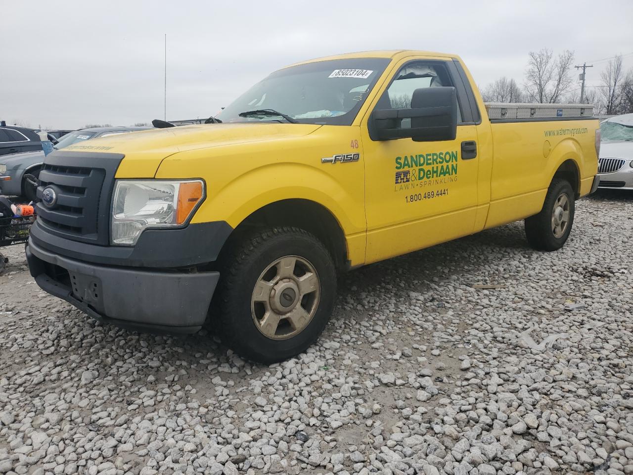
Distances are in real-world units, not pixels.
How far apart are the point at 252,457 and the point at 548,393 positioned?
5.44ft

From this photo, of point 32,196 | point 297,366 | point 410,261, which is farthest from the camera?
point 32,196

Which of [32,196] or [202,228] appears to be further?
[32,196]

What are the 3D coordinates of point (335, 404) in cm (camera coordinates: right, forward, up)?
(10, 275, -91)

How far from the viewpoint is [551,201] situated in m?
5.32

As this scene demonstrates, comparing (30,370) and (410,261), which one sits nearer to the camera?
(30,370)

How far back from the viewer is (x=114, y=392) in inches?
113

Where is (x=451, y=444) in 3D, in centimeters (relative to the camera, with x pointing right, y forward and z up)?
(64, 240, -98)

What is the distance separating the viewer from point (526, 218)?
5566 millimetres

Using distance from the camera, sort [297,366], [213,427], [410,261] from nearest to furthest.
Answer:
1. [213,427]
2. [297,366]
3. [410,261]

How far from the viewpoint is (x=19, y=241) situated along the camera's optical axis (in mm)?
5367

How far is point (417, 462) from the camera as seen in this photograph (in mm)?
2295

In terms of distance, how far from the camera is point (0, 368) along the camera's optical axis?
3184 millimetres

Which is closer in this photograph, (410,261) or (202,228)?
(202,228)

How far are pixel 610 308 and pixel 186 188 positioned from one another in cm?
344

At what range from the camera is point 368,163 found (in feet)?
11.0

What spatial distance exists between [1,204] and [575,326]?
5513mm

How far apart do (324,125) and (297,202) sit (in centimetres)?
60

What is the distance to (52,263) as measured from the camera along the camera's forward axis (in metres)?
2.96

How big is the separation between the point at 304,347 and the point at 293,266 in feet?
1.82

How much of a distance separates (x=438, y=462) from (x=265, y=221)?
165cm

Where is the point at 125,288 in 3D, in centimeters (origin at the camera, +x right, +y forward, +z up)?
(-99, 262, -26)

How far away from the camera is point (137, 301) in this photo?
263cm
